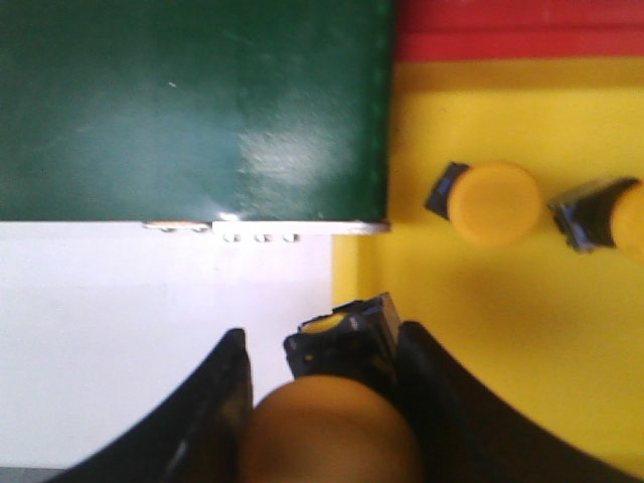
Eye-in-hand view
Which side of centre, right or left, is the only one the yellow button located at 495,201 is absent from?
left
If this photo were rotated 360 degrees, which side would the yellow tray located at 541,319 be on, left or right?
right
To blur out the yellow button located at 495,201 for privacy, which half of the image can stay sharp, right or left?
left
